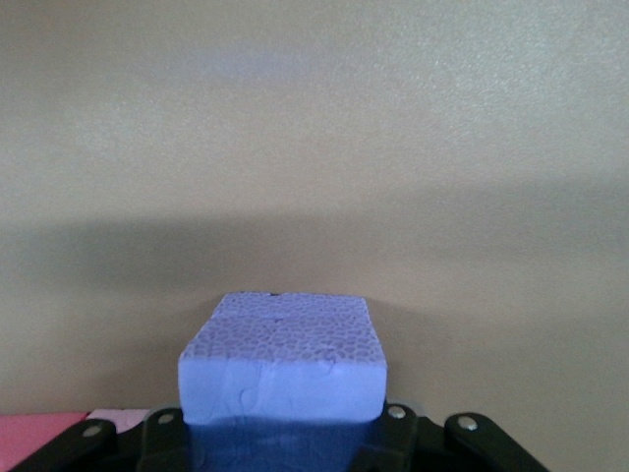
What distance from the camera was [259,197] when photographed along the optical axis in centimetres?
15.1

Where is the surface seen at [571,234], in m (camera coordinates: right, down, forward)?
(0.100, -0.001, 0.148)

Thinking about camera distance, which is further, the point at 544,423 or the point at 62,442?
the point at 544,423

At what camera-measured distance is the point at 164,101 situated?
5.74 inches

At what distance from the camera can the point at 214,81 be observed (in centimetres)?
14.3

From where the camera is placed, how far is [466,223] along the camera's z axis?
14.9 centimetres

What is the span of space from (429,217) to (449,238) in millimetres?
12

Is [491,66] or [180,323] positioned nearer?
[491,66]

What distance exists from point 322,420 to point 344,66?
0.12 meters

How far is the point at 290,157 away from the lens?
14.7 cm

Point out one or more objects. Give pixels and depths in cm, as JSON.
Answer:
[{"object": "light blue block", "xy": [284, 361], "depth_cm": 10.0}]

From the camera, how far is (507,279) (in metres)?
0.15

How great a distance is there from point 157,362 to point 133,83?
117mm

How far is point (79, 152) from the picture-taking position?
0.15m

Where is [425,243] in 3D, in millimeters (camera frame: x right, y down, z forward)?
(43, 2, 151)

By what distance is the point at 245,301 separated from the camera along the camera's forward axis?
14.4 centimetres

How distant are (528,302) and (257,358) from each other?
116mm
